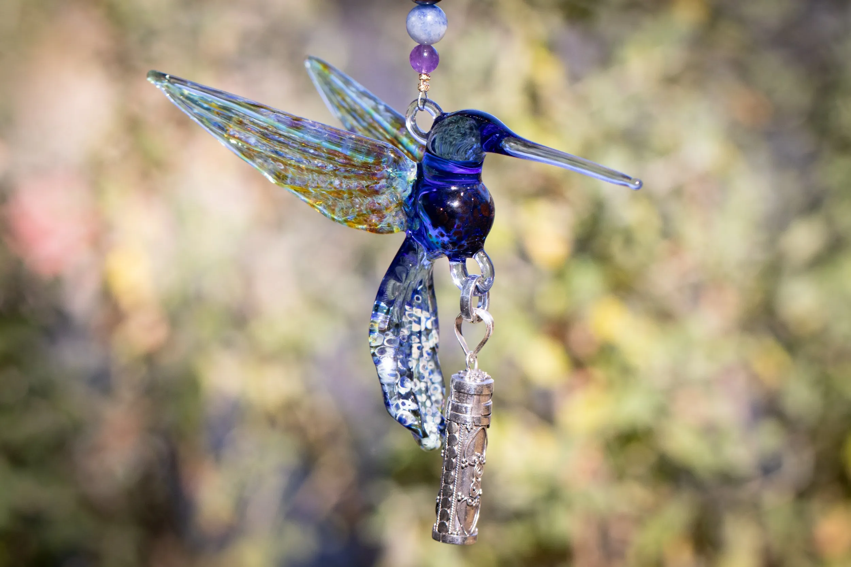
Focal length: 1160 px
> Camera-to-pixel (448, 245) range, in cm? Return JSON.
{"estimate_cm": 21.4}
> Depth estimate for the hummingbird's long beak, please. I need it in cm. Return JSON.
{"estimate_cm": 20.8}
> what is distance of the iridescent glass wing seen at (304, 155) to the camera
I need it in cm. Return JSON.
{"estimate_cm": 21.5}
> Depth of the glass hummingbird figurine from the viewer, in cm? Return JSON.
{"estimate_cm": 22.0}
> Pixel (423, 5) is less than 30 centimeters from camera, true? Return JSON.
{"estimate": true}
